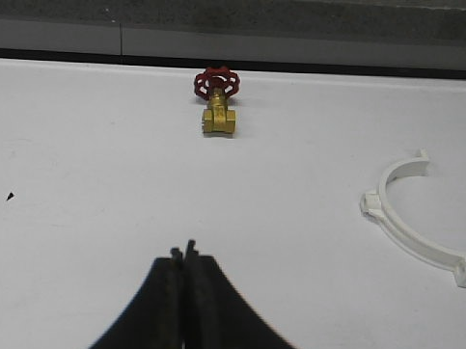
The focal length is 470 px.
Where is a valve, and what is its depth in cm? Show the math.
Position in the image: (215, 84)
Endpoints: (214, 133), (217, 68)
Size in the image = sqrt((217 - 214)**2 + (133 - 68)**2) = 65 px
Physical size ~ 7.5 cm
Depth = focal length * physical size / size in the image = 470 * 7.5 / 65 = 54.2 cm
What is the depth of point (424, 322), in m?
0.37
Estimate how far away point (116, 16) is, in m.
0.56
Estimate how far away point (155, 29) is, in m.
0.57
